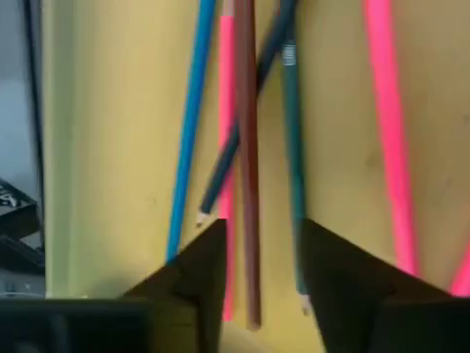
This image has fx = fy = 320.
**How far must I push the gripper forward so the fingertips line up with the brown pencil at 248,196?
(1) 4.1 cm (2) 2.0 cm**
(1) 4.1 cm

**distance left right from fingers to the brown pencil at 248,196?**
left 0.4 cm

